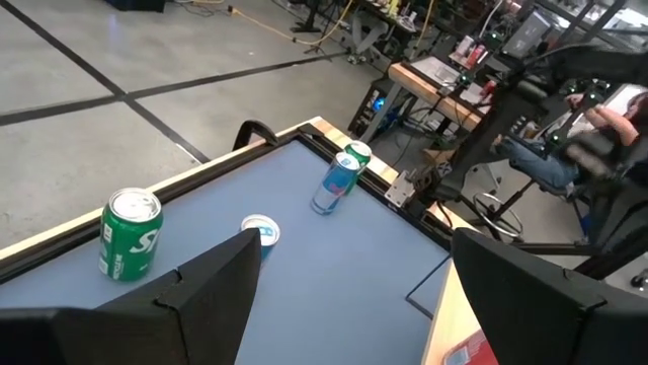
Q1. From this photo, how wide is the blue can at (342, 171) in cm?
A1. In reality, the blue can at (342, 171) is 5.0 cm wide.

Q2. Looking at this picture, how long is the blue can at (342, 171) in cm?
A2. In the real world, the longest dimension of the blue can at (342, 171) is about 14.2 cm.

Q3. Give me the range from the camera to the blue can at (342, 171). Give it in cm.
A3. The distance from the camera to the blue can at (342, 171) comes out to 64.7 cm.

